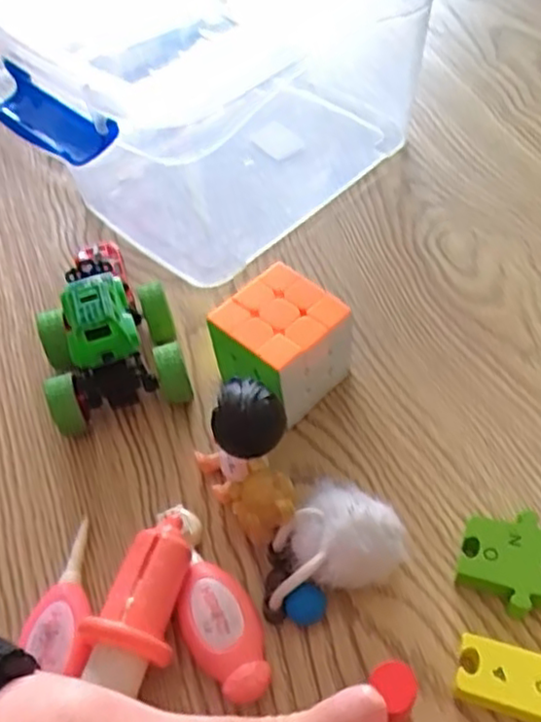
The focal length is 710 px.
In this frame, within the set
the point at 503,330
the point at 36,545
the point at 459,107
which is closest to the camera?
the point at 36,545

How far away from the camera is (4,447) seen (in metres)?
0.41

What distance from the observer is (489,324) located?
1.391 ft

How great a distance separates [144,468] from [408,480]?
5.61 inches

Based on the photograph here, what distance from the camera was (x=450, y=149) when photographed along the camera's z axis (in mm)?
543

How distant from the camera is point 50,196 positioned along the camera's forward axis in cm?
53.7

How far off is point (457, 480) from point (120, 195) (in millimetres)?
317

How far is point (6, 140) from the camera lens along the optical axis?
22.54 inches

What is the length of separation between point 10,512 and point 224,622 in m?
0.14

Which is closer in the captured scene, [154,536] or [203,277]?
[154,536]

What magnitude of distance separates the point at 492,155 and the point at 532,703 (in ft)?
1.29

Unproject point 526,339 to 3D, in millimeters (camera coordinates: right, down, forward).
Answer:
(152, -13, 415)

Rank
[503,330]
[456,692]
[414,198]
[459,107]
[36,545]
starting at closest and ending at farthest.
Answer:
1. [456,692]
2. [36,545]
3. [503,330]
4. [414,198]
5. [459,107]

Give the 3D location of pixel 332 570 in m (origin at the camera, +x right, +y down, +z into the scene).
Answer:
(0.027, 0.093, 0.314)

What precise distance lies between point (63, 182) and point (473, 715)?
1.452 feet

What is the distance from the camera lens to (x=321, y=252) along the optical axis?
1.569ft

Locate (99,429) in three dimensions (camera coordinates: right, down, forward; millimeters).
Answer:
(-96, 39, 401)

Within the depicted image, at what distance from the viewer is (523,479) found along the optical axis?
36.4 centimetres

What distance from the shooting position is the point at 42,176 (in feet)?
1.79

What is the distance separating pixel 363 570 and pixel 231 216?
0.26m

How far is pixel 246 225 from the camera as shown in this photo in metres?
0.48

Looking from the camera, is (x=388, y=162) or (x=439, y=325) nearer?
(x=439, y=325)

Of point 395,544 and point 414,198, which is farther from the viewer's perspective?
point 414,198
